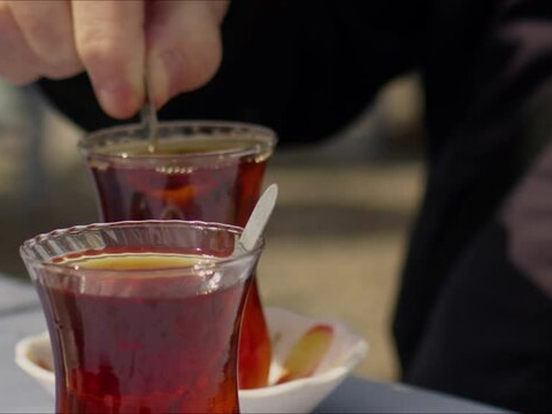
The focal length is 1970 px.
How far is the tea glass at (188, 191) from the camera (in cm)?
58.0
